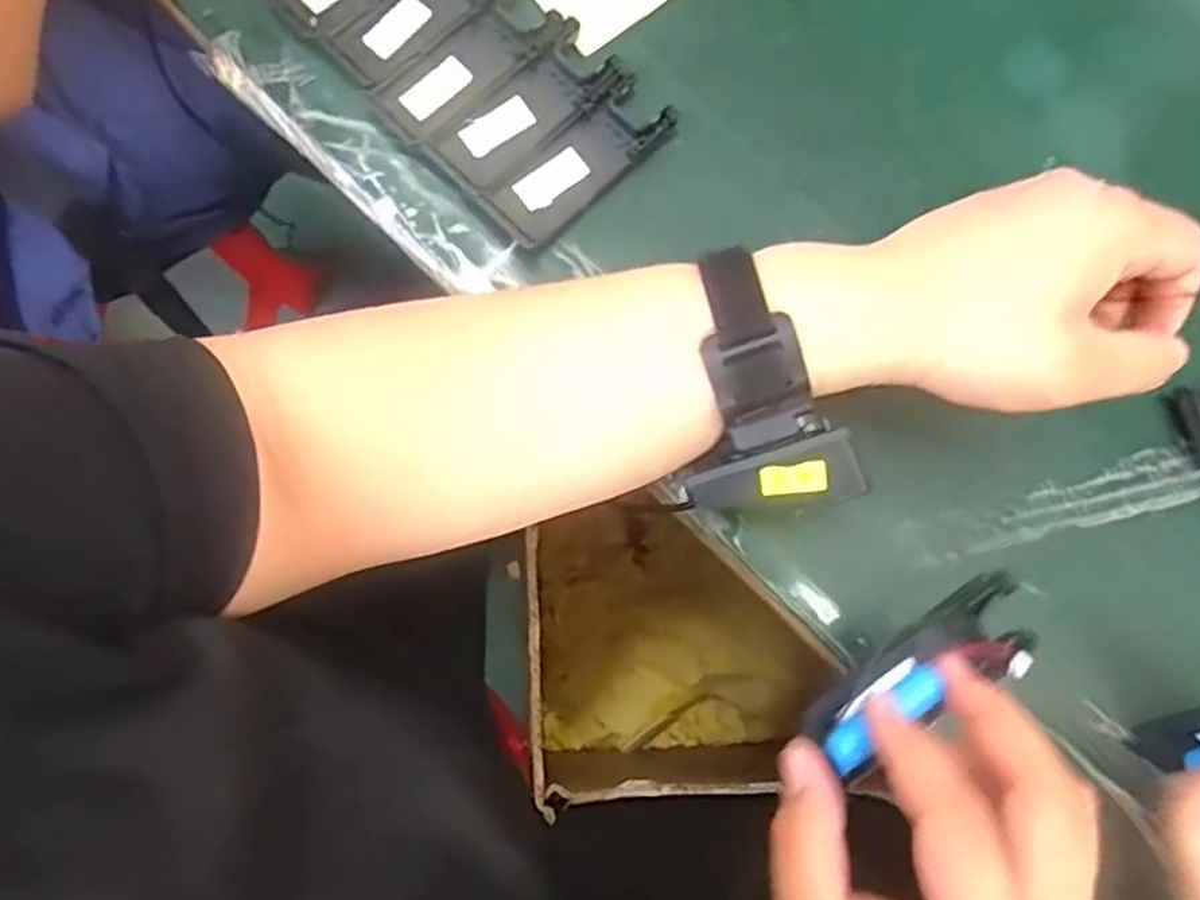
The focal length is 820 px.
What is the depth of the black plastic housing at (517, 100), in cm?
40.1
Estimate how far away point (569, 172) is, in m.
0.389
